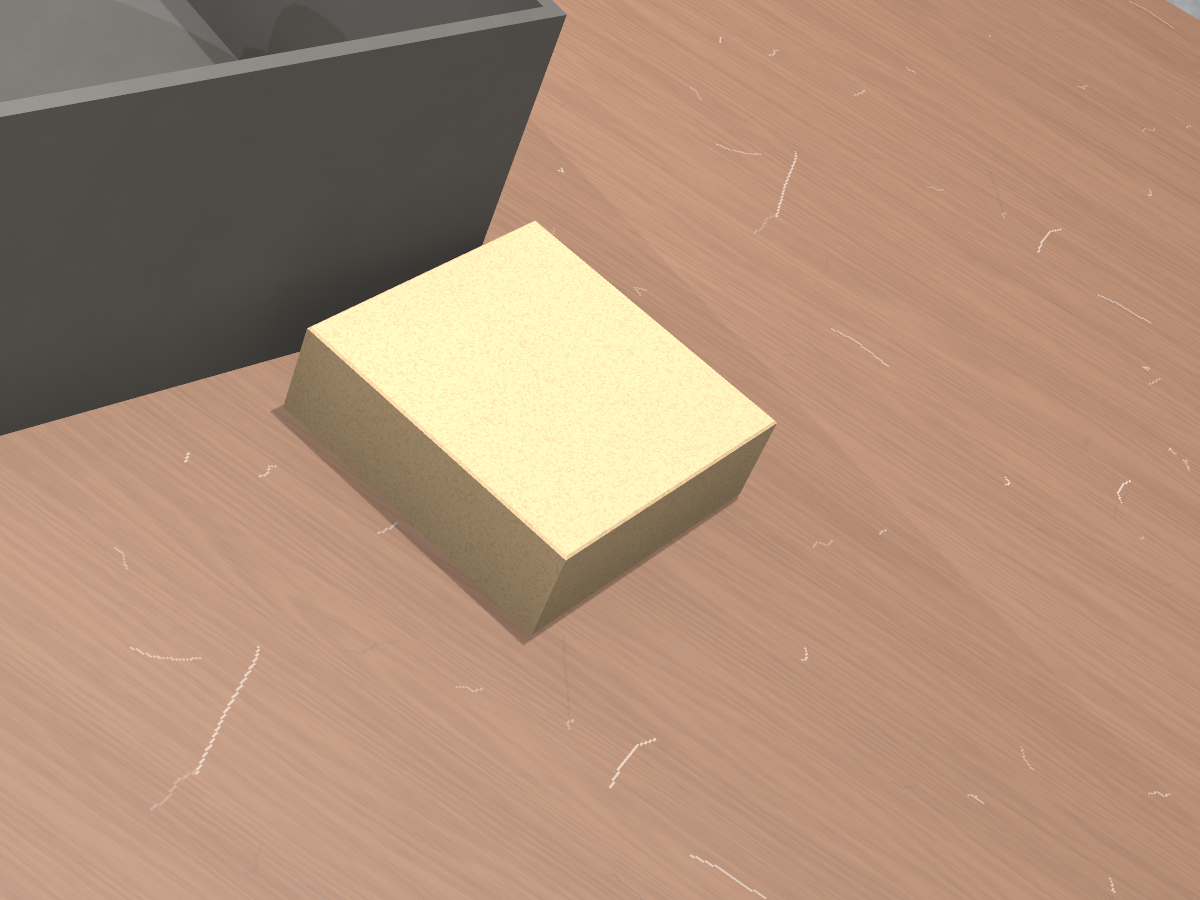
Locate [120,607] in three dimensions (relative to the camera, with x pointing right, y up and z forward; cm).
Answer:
(-13.1, -4.3, 58.9)

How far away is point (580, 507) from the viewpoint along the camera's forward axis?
2.041 ft

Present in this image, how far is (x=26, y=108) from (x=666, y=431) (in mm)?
219

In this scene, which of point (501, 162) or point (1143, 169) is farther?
point (1143, 169)

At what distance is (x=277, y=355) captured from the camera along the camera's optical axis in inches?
26.63

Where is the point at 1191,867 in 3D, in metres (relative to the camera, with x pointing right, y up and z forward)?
(0.178, -0.126, 0.649)

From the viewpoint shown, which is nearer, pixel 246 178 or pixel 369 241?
pixel 246 178

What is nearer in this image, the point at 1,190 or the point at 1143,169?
the point at 1,190

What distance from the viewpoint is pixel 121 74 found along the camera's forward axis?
748 mm

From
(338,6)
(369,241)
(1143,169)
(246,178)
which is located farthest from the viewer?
(1143,169)

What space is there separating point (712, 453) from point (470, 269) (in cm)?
9.8

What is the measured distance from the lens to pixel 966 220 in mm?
859

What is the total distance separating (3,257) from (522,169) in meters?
0.26

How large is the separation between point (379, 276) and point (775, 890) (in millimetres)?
230

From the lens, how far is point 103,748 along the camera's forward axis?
0.56 m

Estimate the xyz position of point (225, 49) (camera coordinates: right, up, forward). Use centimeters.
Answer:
(-13.5, 14.5, 77.7)

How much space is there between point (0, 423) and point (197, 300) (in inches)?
2.61

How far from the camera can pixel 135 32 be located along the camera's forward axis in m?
0.77

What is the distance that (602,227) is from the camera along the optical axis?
0.78m

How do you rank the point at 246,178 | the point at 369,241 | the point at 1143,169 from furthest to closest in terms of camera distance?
the point at 1143,169, the point at 369,241, the point at 246,178

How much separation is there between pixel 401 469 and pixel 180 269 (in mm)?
87

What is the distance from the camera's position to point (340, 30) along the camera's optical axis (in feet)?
2.37

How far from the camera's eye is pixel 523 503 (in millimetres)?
616
